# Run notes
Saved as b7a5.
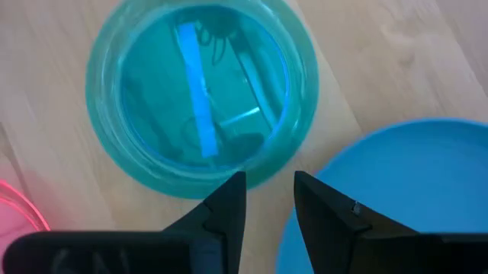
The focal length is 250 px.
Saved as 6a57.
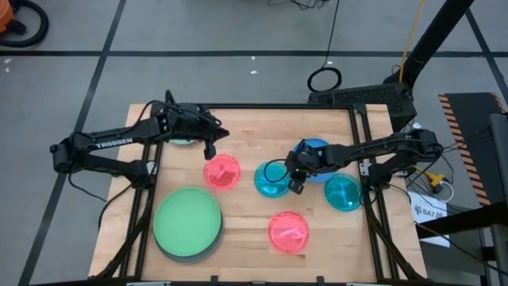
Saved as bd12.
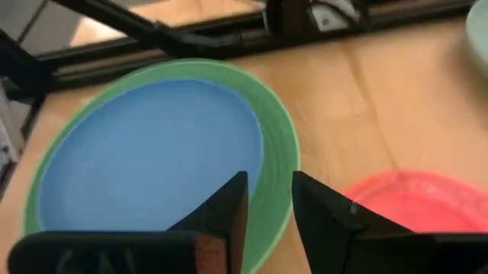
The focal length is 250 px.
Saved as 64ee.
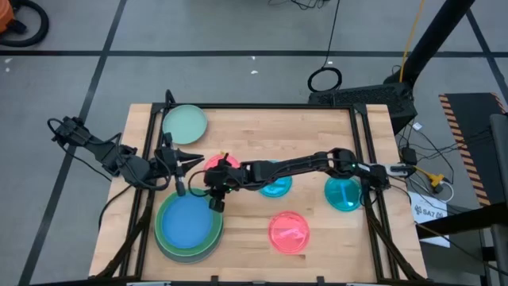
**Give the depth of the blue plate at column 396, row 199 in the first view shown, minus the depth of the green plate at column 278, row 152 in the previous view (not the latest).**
-1.5 inches

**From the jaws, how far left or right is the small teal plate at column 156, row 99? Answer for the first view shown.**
Left 2.9 inches

